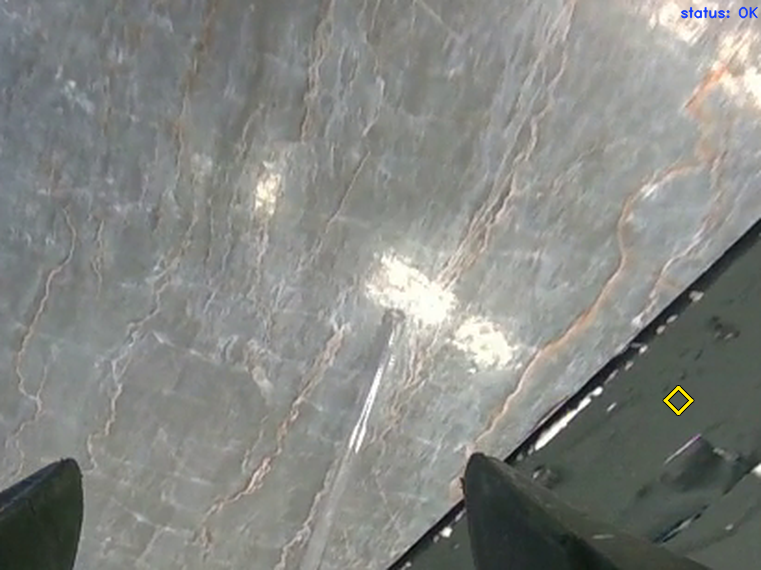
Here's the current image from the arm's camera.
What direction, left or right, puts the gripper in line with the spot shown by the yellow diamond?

Right

